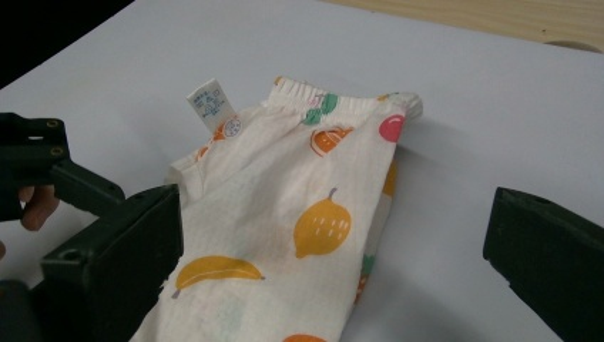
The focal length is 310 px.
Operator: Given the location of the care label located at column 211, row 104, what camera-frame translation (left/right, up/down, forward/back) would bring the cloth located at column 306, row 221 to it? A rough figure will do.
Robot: left: 6cm, up: 7cm, forward: 3cm
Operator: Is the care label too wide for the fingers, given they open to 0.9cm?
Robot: yes
